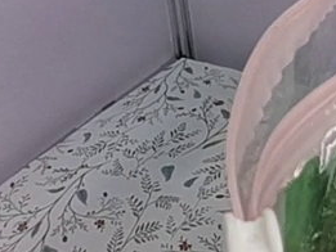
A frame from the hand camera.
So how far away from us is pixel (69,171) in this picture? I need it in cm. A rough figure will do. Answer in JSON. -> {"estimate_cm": 62}
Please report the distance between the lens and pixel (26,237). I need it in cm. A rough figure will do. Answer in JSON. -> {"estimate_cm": 53}
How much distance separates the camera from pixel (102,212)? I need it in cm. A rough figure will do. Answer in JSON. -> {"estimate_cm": 54}
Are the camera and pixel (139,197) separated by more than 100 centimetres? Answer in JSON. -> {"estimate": false}
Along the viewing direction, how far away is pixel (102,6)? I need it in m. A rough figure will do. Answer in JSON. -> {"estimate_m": 0.72}
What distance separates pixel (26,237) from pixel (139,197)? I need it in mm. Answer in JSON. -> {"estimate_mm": 155}
